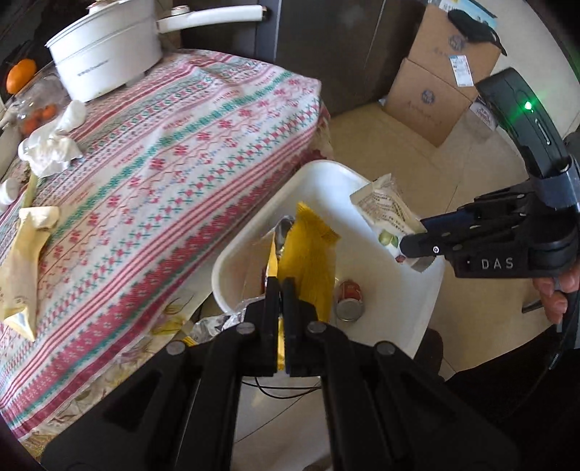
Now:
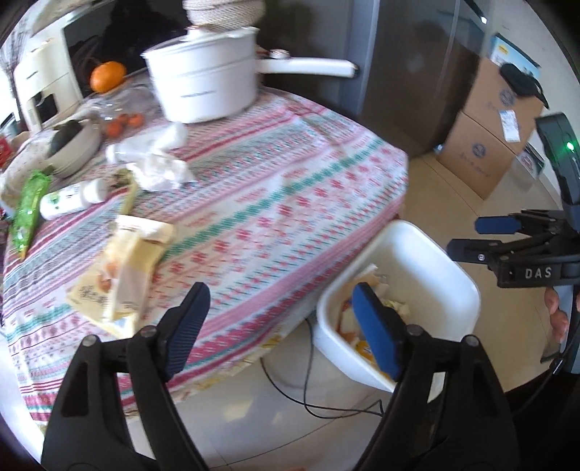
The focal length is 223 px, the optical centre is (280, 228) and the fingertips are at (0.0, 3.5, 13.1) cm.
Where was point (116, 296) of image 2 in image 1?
[10, 292]
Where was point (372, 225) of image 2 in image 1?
[268, 163]
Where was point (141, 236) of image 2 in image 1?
[34, 226]
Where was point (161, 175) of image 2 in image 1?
[48, 157]
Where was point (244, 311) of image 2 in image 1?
[109, 292]
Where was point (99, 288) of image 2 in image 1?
[5, 288]
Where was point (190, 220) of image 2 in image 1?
[73, 197]
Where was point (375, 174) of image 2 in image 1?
[276, 106]
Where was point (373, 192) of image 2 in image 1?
[270, 125]
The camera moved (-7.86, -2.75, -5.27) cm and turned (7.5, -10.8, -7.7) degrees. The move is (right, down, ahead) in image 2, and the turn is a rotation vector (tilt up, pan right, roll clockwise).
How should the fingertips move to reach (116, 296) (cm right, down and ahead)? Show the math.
In image 1: (10, 292)
Lens distortion: too large to triangulate
Depth ≈ 16.2 cm
Right of the camera ≈ -15.6 cm
Down from the camera ≈ 6.4 cm
From the fingertips = (right, down, depth) - fingertips = (-15.6, 6.4, 16.2) - (0.0, 3.5, 13.1) = (-15.6, 2.9, 3.1) cm
Would closing now pinch that exact spot? no
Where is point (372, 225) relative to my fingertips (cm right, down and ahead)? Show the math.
In image 1: (268, 163)
Lens distortion: too large to triangulate
Depth ≈ 25.7 cm
Right of the camera ≈ 11.3 cm
Down from the camera ≈ -0.4 cm
From the fingertips = (right, down, depth) - fingertips = (11.3, -0.4, 25.7) - (0.0, 3.5, 13.1) = (11.3, -3.9, 12.6) cm
Would closing now pinch that exact spot? no
